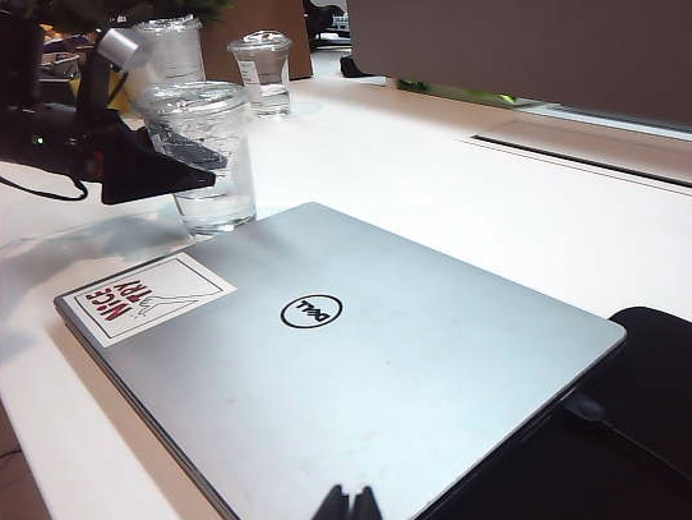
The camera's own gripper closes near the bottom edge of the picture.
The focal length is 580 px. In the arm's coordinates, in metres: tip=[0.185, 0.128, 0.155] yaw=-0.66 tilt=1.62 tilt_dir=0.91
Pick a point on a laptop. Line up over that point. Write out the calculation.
Laptop: at (303, 353)
Going straight down, the gripper lands: below the picture
Offset right in the picture ≈ -0.061 m
Offset up in the picture ≈ 0.212 m
Picture right, in the arm's axes = (cos(yaw), sin(yaw)) = (cos(-0.66), sin(-0.66)) = (0.790, -0.613)
Picture up, in the arm's axes = (-sin(yaw), cos(yaw)) = (0.613, 0.790)
Move = offset right * picture right + offset up * picture up = -0.061 * (0.790, -0.613) + 0.212 * (0.613, 0.790) = (0.082, 0.205) m
Goal = tip + move = (0.185, 0.128) + (0.082, 0.205) = (0.267, 0.333) m
Distance to move = sqrt(0.082^2 + 0.205^2) = 0.221 m
Lined up before the move (within 0.02 m)? 0.221 >= 0.02, so no
